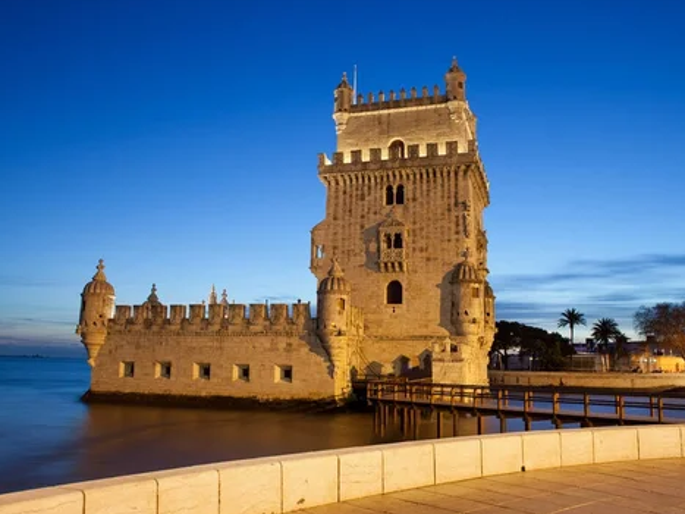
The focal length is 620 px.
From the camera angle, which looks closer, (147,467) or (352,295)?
(147,467)

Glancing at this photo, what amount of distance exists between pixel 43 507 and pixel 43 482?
17944 mm

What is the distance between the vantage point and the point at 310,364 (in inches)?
1358

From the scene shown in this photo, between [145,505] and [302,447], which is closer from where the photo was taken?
[145,505]

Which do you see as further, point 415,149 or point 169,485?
point 415,149

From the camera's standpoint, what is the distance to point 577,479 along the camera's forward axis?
9097 mm

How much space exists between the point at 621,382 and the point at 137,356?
4398cm

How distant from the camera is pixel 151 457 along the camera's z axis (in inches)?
935

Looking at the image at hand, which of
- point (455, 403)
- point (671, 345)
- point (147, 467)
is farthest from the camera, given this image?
point (671, 345)

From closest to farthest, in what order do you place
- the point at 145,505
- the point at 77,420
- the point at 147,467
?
the point at 145,505
the point at 147,467
the point at 77,420

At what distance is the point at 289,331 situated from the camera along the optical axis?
35218mm

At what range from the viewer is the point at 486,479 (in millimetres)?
8934

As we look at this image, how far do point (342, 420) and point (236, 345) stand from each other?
27.9ft

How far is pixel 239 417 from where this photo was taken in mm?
32650

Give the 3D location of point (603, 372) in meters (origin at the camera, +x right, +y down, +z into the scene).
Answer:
(25.95, 11.44, 61.54)

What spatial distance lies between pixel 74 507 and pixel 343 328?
2854 centimetres

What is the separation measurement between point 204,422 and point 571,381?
39.0 meters

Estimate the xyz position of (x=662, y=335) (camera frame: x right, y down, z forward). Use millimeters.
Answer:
(39403, 9663, 76284)

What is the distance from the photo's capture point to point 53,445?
27038 mm

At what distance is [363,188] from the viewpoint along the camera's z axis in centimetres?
3911

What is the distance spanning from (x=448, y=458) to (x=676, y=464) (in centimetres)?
465

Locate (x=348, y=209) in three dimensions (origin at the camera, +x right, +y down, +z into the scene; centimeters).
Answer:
(37, -301, 3923)

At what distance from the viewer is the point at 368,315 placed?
37.6 m
